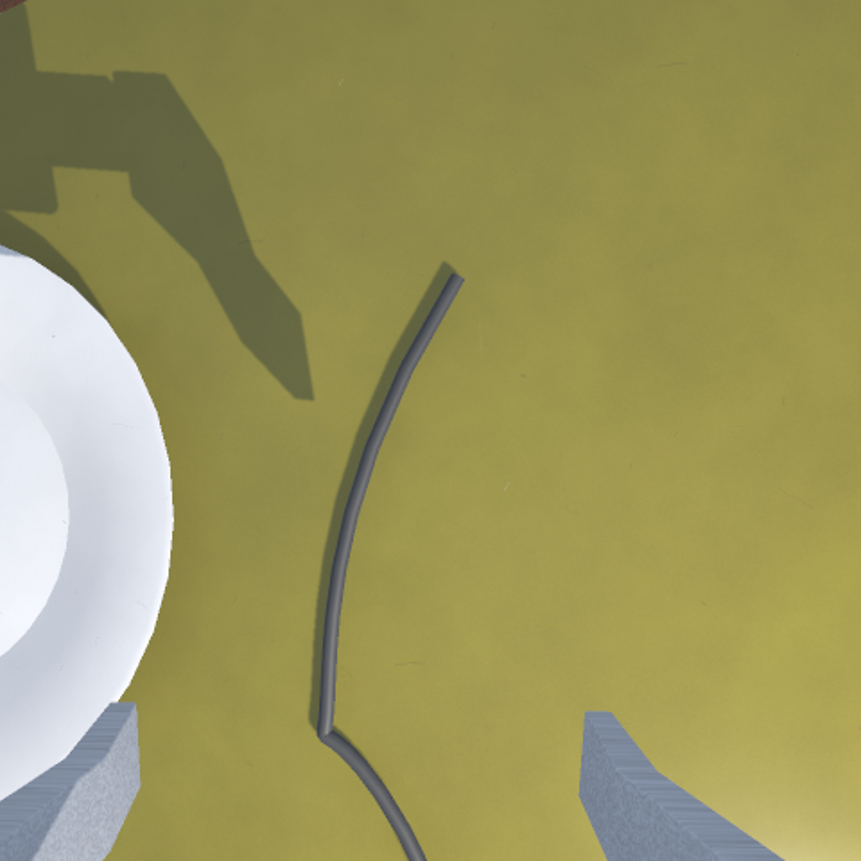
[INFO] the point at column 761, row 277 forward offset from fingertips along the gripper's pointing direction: 11.5 cm.
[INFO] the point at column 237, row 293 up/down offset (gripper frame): Up by 10.1 cm.
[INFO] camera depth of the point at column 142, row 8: 28.7 cm.
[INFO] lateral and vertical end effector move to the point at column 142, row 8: Left by 8.9 cm / up by 21.5 cm.
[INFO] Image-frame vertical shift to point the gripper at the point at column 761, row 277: Up.
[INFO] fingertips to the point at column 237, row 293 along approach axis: 13.3 cm.
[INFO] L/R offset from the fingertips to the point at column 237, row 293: Left by 4.7 cm.
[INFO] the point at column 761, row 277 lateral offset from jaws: Right by 14.0 cm.
